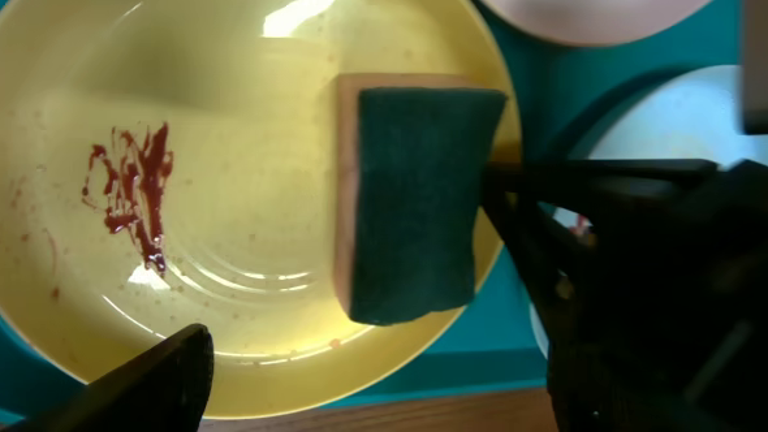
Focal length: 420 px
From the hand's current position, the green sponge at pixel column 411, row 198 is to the right.
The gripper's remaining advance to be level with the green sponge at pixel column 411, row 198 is 2.6 inches.
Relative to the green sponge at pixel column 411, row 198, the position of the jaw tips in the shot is lower.
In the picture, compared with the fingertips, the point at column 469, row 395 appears lower.
